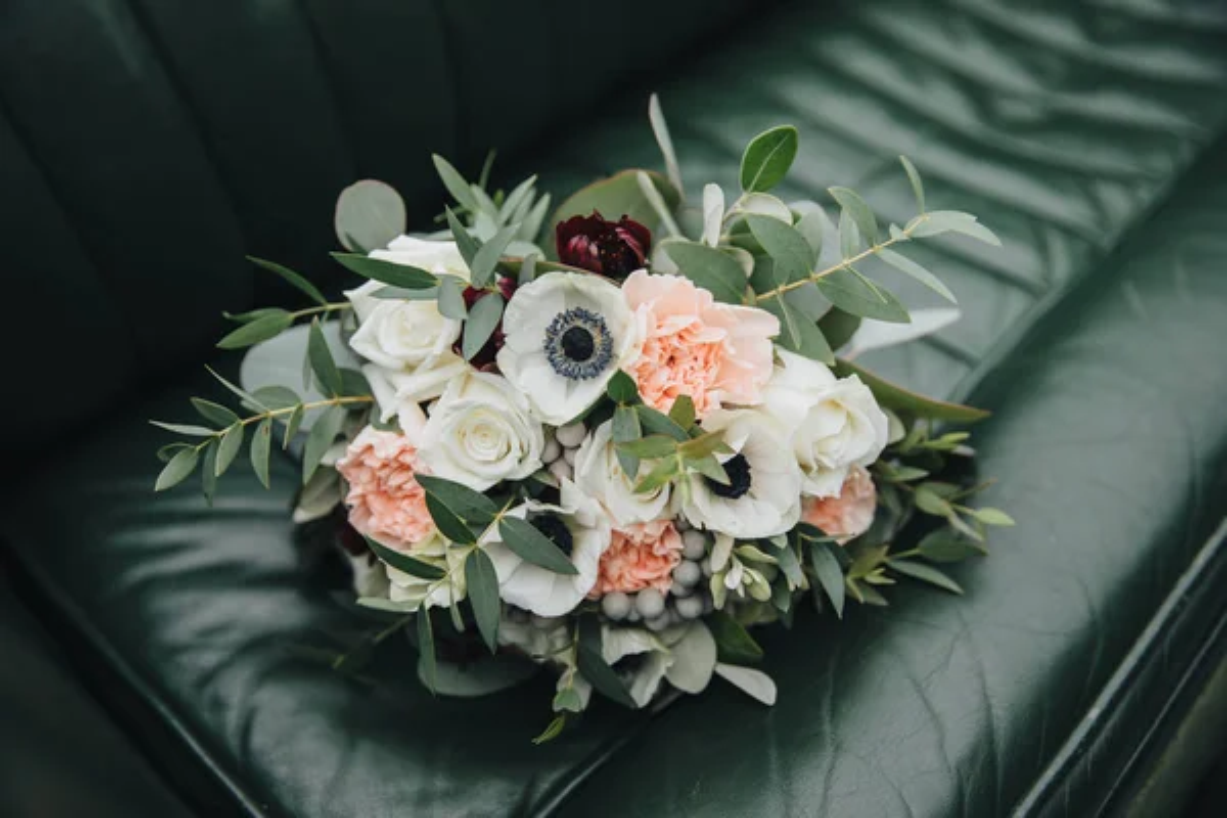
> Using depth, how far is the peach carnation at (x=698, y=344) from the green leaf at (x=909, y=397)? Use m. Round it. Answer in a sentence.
Measured point to point, the peach carnation at (x=698, y=344) and the green leaf at (x=909, y=397) are 0.15 m apart.
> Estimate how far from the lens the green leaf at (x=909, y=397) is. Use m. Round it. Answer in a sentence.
Relative to the camera, the green leaf at (x=909, y=397) sits at a depth of 0.87 m.
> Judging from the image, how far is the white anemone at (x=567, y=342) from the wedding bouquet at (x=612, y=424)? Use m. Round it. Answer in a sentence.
The straight-line distance between the white anemone at (x=567, y=342) and the wedding bouquet at (x=612, y=424) is 0.04 m.
